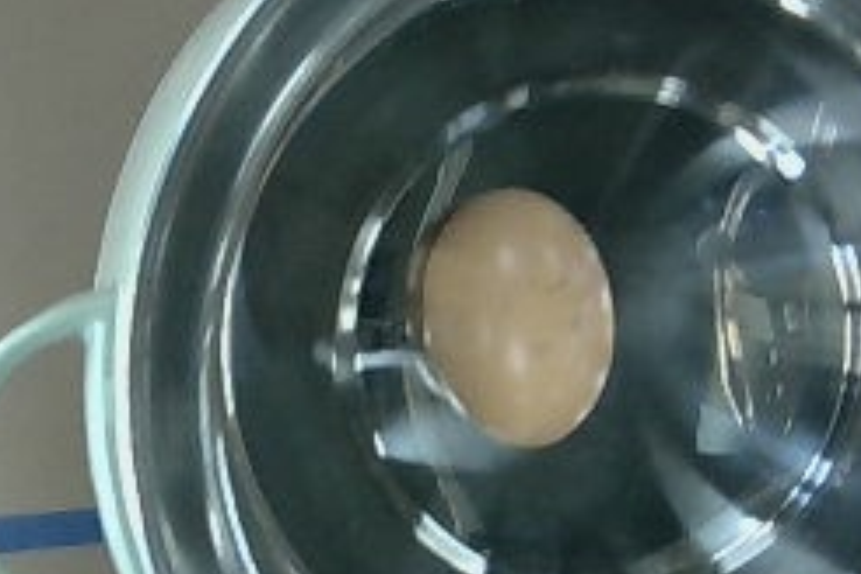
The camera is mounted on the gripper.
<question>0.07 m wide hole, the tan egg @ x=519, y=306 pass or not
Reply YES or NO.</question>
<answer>YES</answer>
